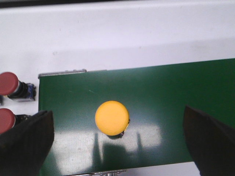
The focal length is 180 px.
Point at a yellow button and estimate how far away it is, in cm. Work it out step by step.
Position in the image: (112, 118)
Opposite edges: (97, 110), (127, 127)
Size in pixels = sqrt((127 - 97)^2 + (127 - 110)^2) = 34 px
Actual size ≈ 3.7 cm
Distance from the camera = focal length * actual size / size in pixels = 180 * 3.7 / 34 = 19.6 cm
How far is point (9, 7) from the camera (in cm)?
41.5
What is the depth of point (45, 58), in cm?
37.2
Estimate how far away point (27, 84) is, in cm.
32.3
